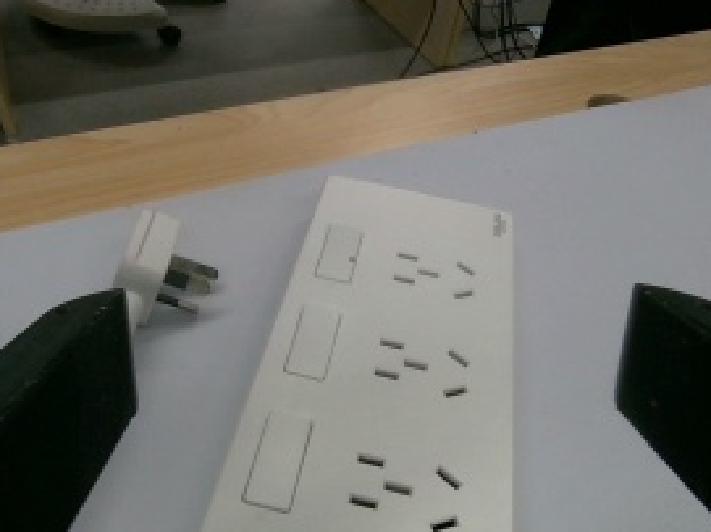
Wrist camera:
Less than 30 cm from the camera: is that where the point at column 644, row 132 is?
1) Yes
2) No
2
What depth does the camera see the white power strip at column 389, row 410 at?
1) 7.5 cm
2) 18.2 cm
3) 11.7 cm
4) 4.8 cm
2
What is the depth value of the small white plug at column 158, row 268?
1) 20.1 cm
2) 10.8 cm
1
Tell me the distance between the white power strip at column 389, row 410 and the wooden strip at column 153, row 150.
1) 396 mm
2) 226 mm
2
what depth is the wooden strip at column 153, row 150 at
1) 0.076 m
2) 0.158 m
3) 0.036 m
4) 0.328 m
4
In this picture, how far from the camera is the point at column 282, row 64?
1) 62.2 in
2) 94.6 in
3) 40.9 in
1
